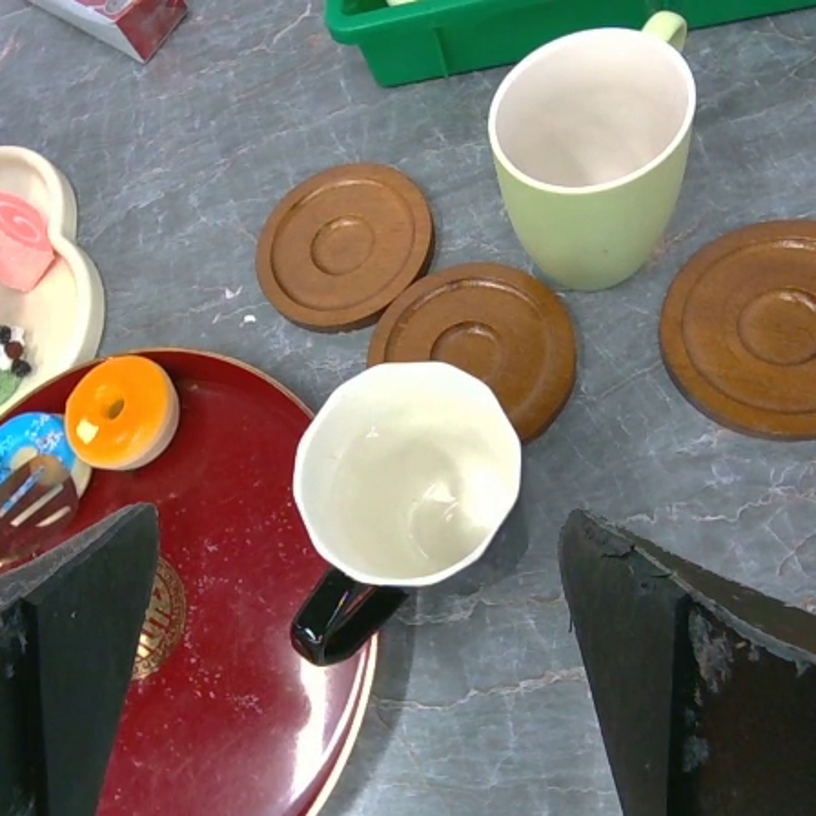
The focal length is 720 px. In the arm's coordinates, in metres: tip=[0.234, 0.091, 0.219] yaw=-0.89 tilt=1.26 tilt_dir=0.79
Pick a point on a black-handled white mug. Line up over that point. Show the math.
Black-handled white mug: at (410, 454)
Spot straight below the gripper: (497, 622)
Error right in the image ≈ -0.014 m
Error up in the image ≈ 0.053 m
Image right, in the arm's axes = (cos(yaw), sin(yaw)) = (cos(-0.89), sin(-0.89)) = (0.629, -0.777)
Image up, in the arm's axes = (-sin(yaw), cos(yaw)) = (0.777, 0.629)
Move = error right × image right + error up × image up = -0.014 × (0.629, -0.777) + 0.053 × (0.777, 0.629) = (0.032, 0.044) m
New position = tip + move = (0.234, 0.091) + (0.032, 0.044) = (0.266, 0.135) m
Distance to move = √(0.032² + 0.044²) = 0.054 m
Lined up before moving (within 0.02 m)? 0.054 ≥ 0.02, so no
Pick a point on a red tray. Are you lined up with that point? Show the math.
Red tray: at (235, 736)
Spot straight below the gripper: (497, 622)
Error right in the image ≈ -0.133 m
Error up in the image ≈ -0.051 m
Image right, in the arm's axes = (cos(yaw), sin(yaw)) = (cos(-0.89), sin(-0.89)) = (0.629, -0.777)
Image up, in the arm's axes = (-sin(yaw), cos(yaw)) = (0.777, 0.629)
Move = error right × image right + error up × image up = -0.133 × (0.629, -0.777) + (-0.051) × (0.777, 0.629) = (-0.123, 0.071) m
New position = tip + move = (0.234, 0.091) + (-0.123, 0.071) = (0.111, 0.162) m
Distance to move = √((-0.123)² + 0.071²) = 0.142 m
Lined up (within 0.02 m)? 0.142 ≥ 0.02, so no
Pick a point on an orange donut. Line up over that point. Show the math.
Orange donut: at (122, 408)
Spot straight below the gripper: (497, 622)
Error right in the image ≈ -0.195 m
Error up in the image ≈ 0.121 m
Image right, in the arm's axes = (cos(yaw), sin(yaw)) = (cos(-0.89), sin(-0.89)) = (0.629, -0.777)
Image up, in the arm's axes = (-sin(yaw), cos(yaw)) = (0.777, 0.629)
Move = error right × image right + error up × image up = -0.195 × (0.629, -0.777) + 0.121 × (0.777, 0.629) = (-0.029, 0.228) m
New position = tip + move = (0.234, 0.091) + (-0.029, 0.228) = (0.205, 0.319) m
Distance to move = √((-0.029)² + 0.228²) = 0.230 m
Lined up before moving (within 0.02 m)? 0.230 ≥ 0.02, so no
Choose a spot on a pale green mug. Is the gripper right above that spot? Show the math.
Pale green mug: at (592, 113)
Spot straight below the gripper: (497, 622)
Error right in the image ≈ 0.070 m
Error up in the image ≈ 0.221 m
Image right, in the arm's axes = (cos(yaw), sin(yaw)) = (cos(-0.89), sin(-0.89)) = (0.629, -0.777)
Image up, in the arm's axes = (-sin(yaw), cos(yaw)) = (0.777, 0.629)
Move = error right × image right + error up × image up = 0.070 × (0.629, -0.777) + 0.221 × (0.777, 0.629) = (0.216, 0.085) m
New position = tip + move = (0.234, 0.091) + (0.216, 0.085) = (0.450, 0.176) m
Distance to move = √(0.216² + 0.085²) = 0.232 m
Lined up (within 0.02 m)? 0.232 ≥ 0.02, so no
